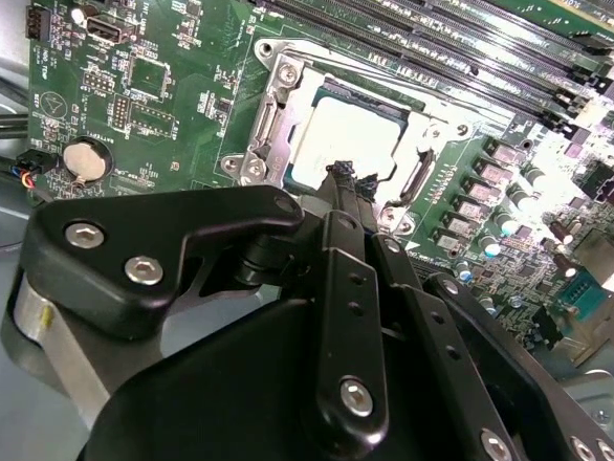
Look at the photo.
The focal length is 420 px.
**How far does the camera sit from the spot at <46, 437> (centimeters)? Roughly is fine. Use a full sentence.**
Looking through the camera, the spot at <46, 437> is about 14 cm away.

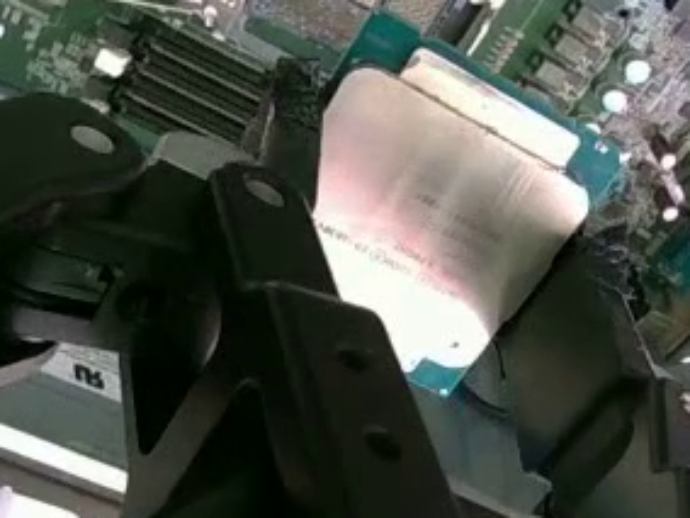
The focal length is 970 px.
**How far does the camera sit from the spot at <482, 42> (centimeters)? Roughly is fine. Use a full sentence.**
Looking through the camera, the spot at <482, 42> is about 32 cm away.

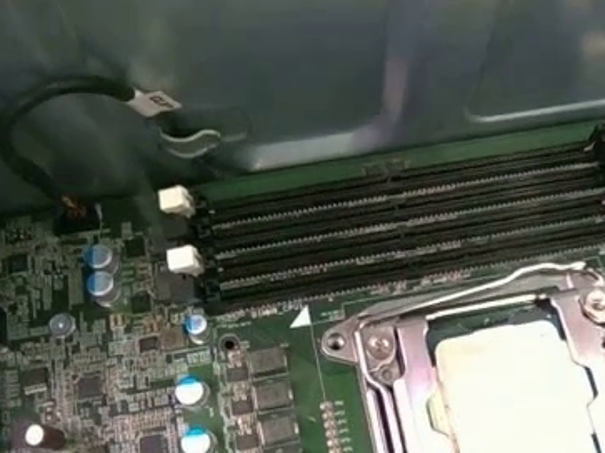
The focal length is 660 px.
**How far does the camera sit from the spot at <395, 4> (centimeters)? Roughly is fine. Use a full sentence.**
Looking through the camera, the spot at <395, 4> is about 17 cm away.

